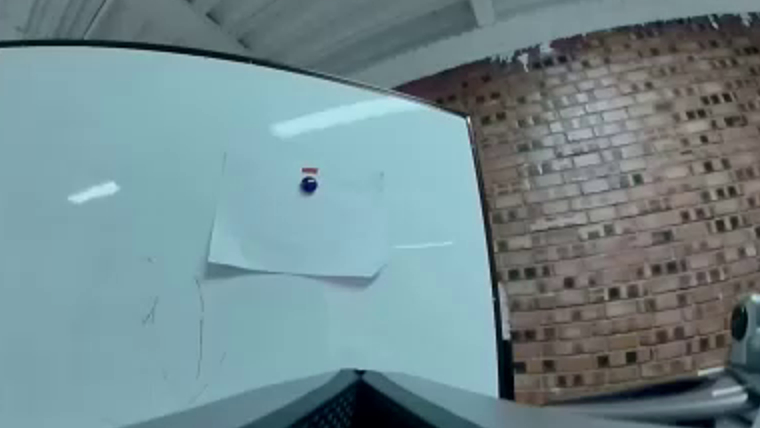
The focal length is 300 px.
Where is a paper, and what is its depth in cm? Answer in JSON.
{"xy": [273, 229], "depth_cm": 47.6}
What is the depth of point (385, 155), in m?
0.590
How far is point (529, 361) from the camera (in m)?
1.053
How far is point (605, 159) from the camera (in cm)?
105.0
